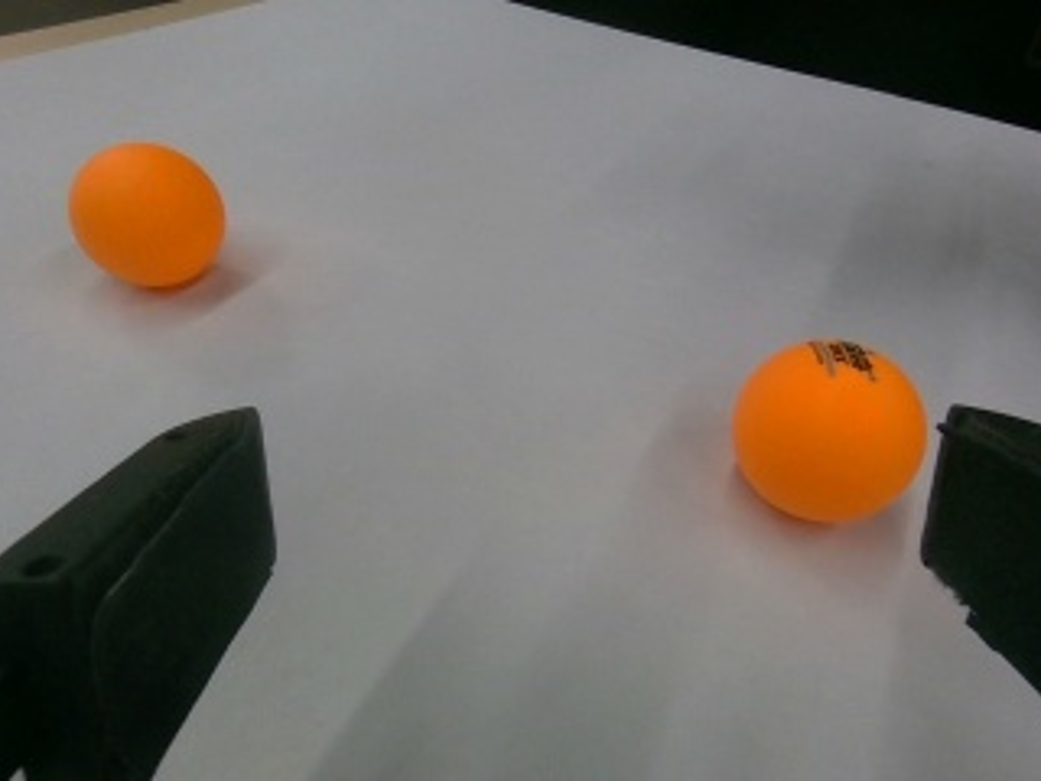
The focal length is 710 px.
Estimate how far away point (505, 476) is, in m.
0.17
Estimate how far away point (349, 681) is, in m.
0.13
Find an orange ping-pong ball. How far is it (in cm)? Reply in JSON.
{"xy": [827, 408], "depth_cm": 14.2}
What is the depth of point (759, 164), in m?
0.31
